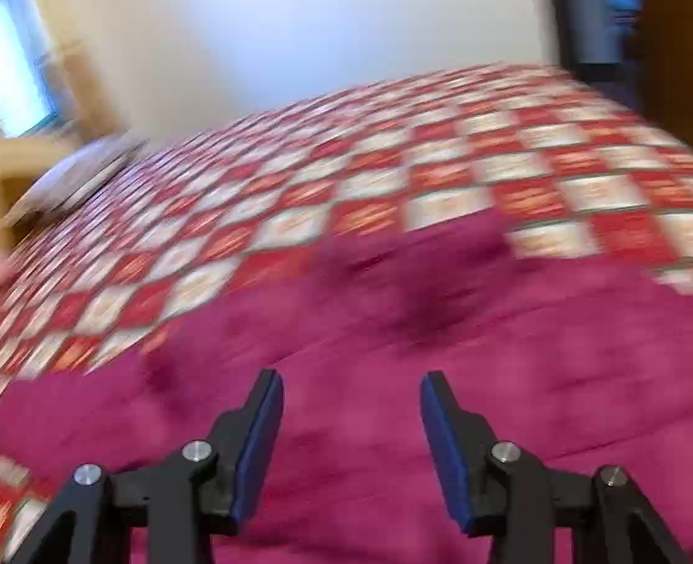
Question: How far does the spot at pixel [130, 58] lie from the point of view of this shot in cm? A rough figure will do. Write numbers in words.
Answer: one hundred sixty-seven centimetres

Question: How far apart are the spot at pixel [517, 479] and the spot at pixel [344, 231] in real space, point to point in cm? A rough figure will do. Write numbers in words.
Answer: thirty-seven centimetres

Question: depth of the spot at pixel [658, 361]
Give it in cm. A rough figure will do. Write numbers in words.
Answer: seventeen centimetres

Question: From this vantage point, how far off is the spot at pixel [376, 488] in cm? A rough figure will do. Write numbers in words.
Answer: eighteen centimetres

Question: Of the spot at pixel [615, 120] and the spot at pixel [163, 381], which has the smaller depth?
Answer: the spot at pixel [163, 381]

